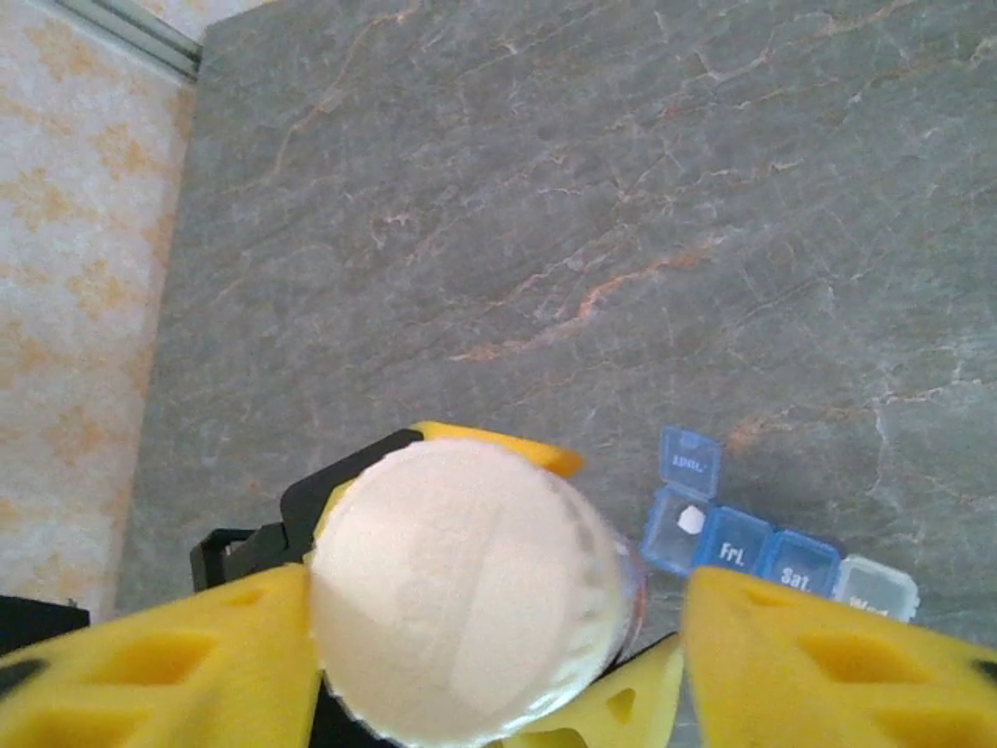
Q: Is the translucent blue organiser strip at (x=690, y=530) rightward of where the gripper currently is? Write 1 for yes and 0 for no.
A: 1
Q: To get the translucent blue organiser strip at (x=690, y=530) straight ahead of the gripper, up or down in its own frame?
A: It's down.
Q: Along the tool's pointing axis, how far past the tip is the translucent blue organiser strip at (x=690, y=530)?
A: Roughly 17.0 centimetres ahead of the tips.
